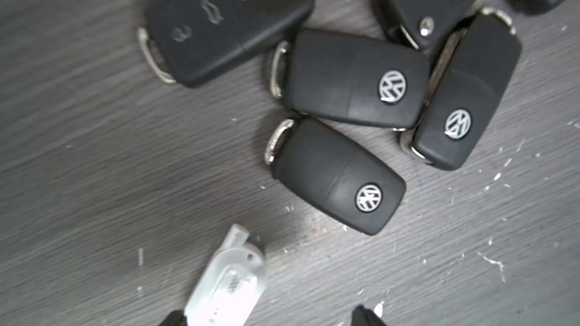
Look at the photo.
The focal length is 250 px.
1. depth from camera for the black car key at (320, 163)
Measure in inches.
4.3 inches
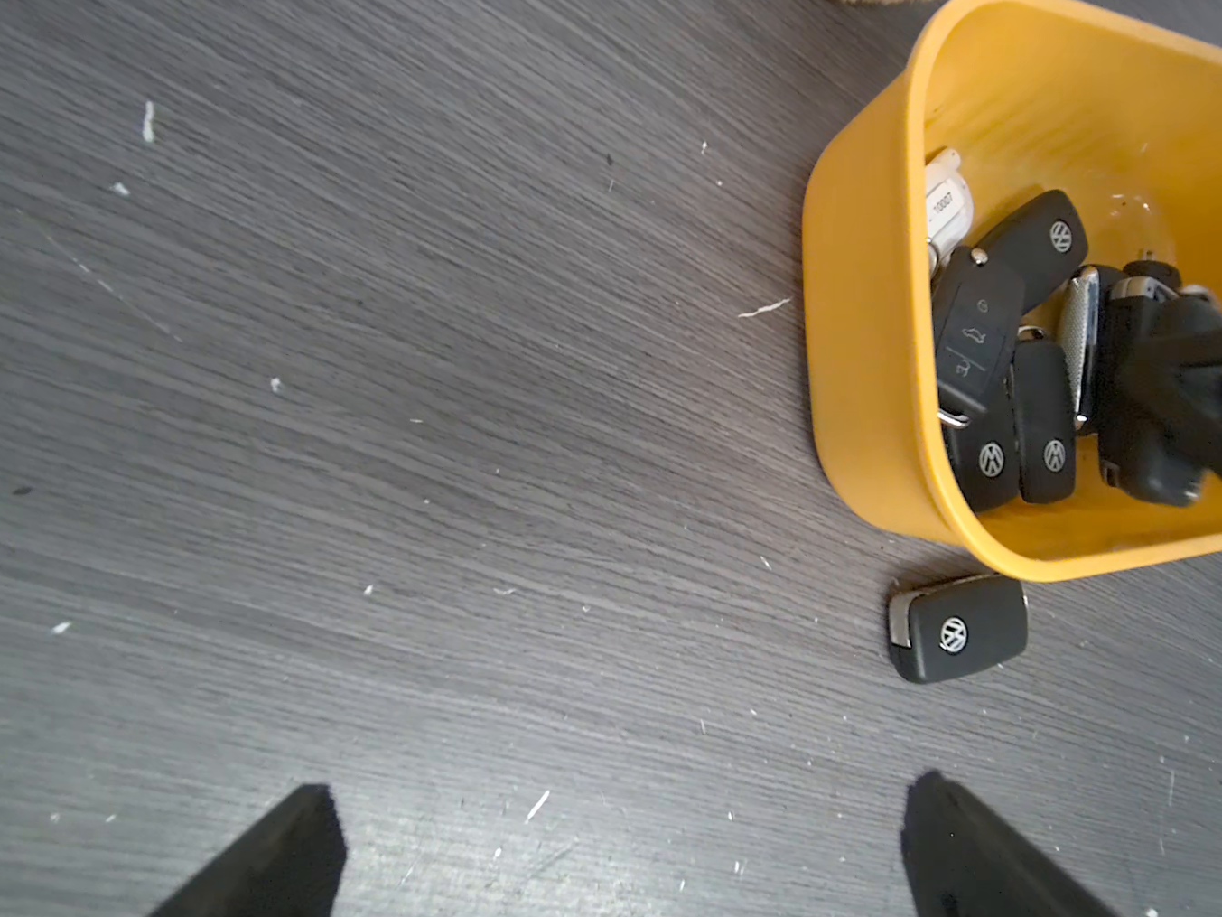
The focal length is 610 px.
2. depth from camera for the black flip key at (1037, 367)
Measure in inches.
9.7 inches
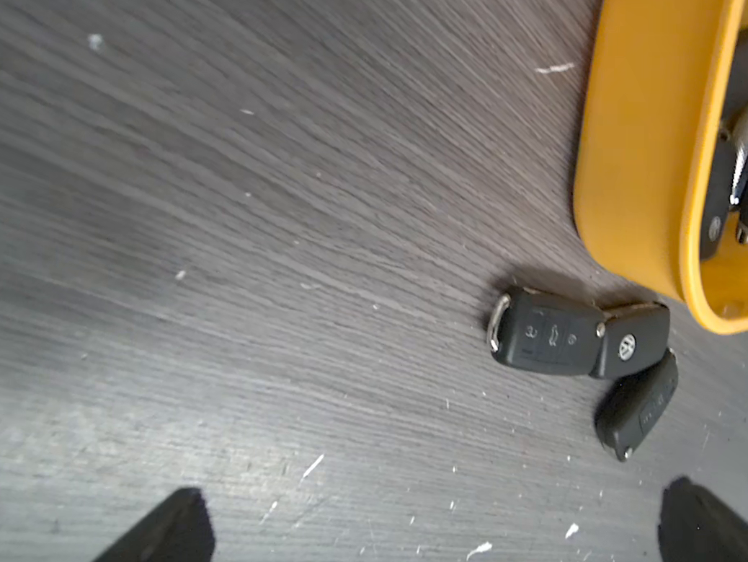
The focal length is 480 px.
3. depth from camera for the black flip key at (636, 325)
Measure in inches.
9.7 inches
